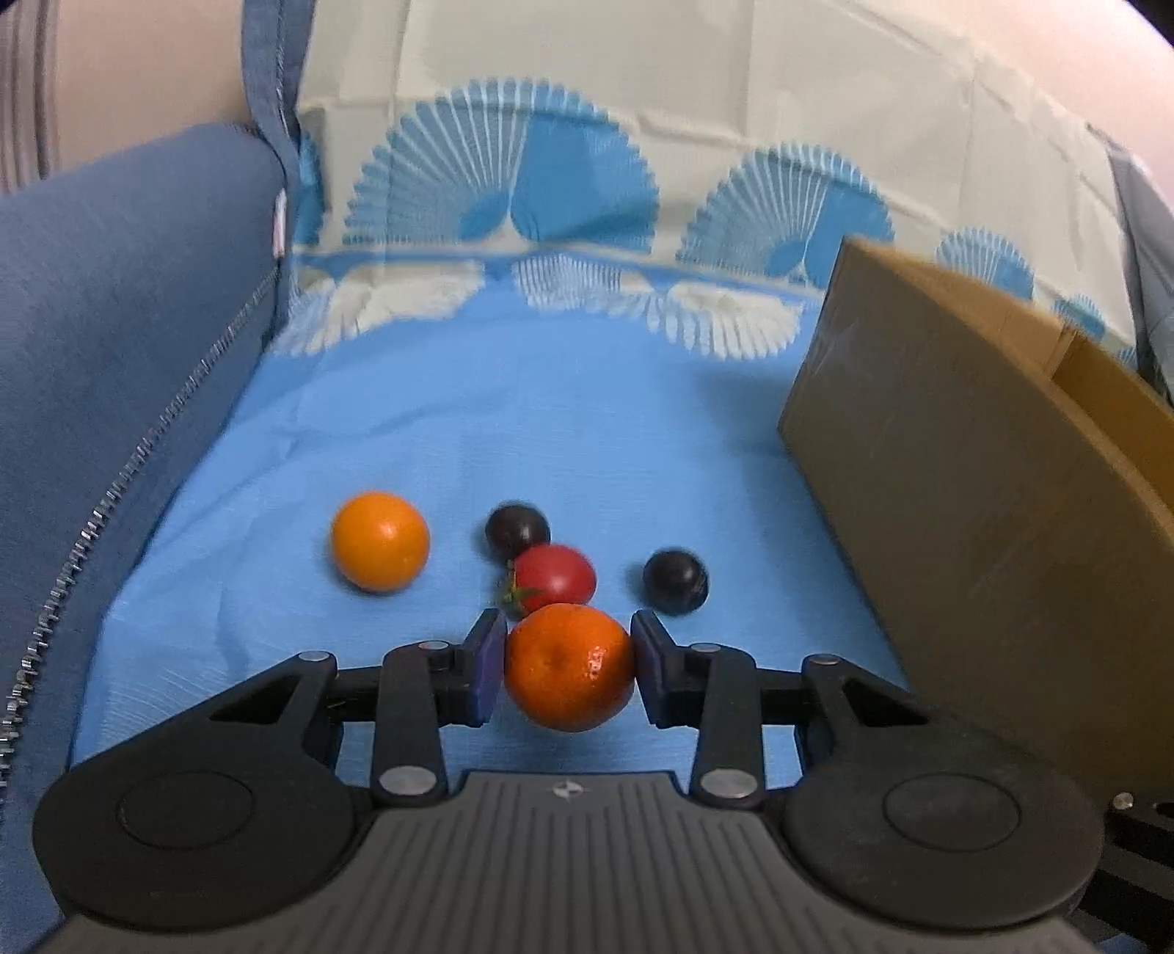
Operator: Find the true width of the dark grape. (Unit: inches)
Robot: 1.1
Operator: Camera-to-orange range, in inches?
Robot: 7.5
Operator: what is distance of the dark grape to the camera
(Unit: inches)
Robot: 8.3
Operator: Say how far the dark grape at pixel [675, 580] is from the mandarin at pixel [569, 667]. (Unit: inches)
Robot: 3.8
